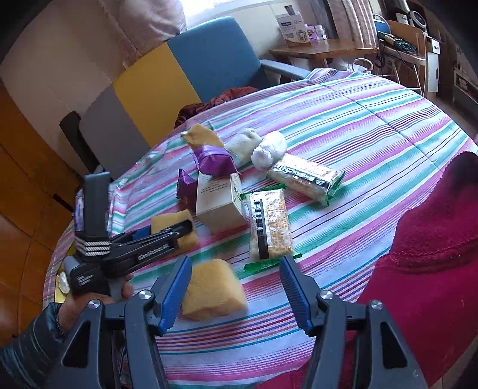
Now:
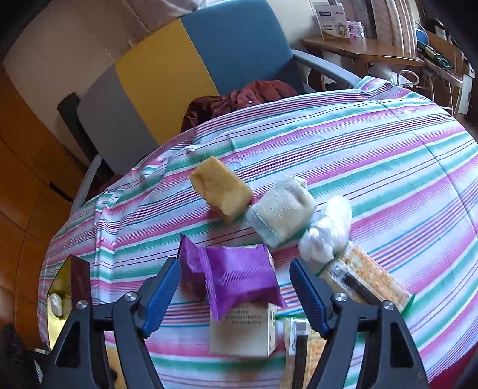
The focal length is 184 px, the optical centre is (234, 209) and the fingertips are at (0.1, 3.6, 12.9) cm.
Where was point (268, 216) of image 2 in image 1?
[231, 147]
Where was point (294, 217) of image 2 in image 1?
[246, 145]
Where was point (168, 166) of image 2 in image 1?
[168, 147]
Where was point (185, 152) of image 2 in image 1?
[179, 136]
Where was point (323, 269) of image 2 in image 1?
[268, 169]
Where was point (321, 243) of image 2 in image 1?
[263, 153]
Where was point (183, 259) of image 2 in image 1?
[180, 181]
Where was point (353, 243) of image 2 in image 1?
[289, 154]
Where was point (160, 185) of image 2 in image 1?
[162, 160]
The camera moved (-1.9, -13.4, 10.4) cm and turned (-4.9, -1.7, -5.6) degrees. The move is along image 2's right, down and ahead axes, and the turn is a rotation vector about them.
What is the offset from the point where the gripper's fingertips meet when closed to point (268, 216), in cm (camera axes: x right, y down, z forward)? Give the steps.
Same point in image 1: (231, 147)
Lens distortion: small
With the camera's turn undone = (231, 147) rotated by (4.9, 1.7, 5.6) degrees = (244, 129)
Disparity in y = 129 - 216 = -87 px
Pixels from centre = 129 - 209 = -80 px
Depth = (focal length * move down - pixels from centre * move ahead) / disparity = (184 * (-13.4) - (-80) * 10.4) / (-87) = (-2465.6 - (-832)) / (-87) = -1633.6 / (-87) = 18.8 cm
Right of the camera = (x - centre x) * depth / focal length = (268 - 234) * 18.8 / 184 = 3.5 cm
Down from the camera = (y - centre y) * depth / focal length = (216 - 209) * 18.8 / 184 = 0.7 cm
From the fingertips = (right, down, depth) - fingertips = (3.5, 0.7, 18.8) - (0.1, 3.6, 12.9) = (3.4, -2.9, 5.9) cm
Between the fingers? no
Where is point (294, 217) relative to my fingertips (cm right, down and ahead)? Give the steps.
Same point in image 1: (246, 145)
Lens distortion: small
With the camera's turn undone = (246, 145) rotated by (4.9, 1.7, 5.6) degrees = (259, 128)
Disparity in y = 128 - 217 = -89 px
Pixels from centre = 128 - 209 = -81 px
Depth = (focal length * move down - pixels from centre * move ahead) / disparity = (184 * (-13.4) - (-81) * 10.4) / (-89) = (-2465.6 - (-842.4)) / (-89) = -1623.2 / (-89) = 18.2 cm
Right of the camera ~ 6.2 cm
Down from the camera ~ 0.9 cm
From the fingertips = (right, down, depth) - fingertips = (6.2, 0.9, 18.2) - (0.1, 3.6, 12.9) = (6.1, -2.7, 5.3) cm
Between the fingers? no
